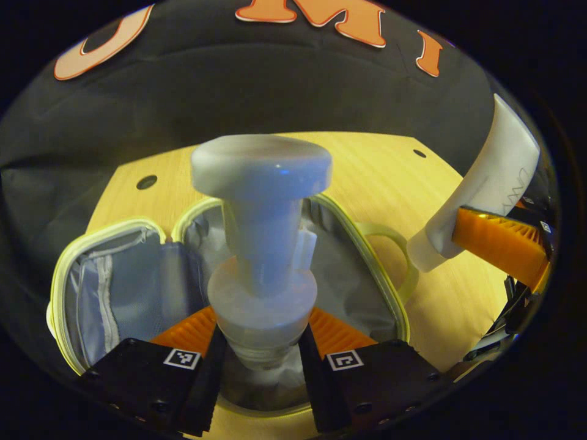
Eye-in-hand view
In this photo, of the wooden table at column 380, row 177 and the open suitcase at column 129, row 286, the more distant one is the wooden table.
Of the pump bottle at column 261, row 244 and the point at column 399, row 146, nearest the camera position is the pump bottle at column 261, row 244.
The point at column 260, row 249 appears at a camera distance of 6.4 cm.
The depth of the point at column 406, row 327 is 14.8 cm.
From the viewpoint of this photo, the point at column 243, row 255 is 6.7 cm away.
